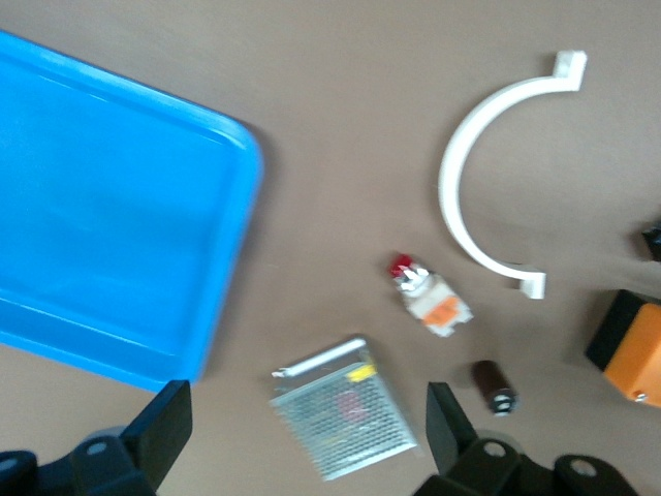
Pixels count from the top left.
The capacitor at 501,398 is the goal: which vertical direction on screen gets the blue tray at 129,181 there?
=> down
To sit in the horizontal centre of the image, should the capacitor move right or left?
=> left
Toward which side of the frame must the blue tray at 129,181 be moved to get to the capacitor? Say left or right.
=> right
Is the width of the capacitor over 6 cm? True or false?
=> false
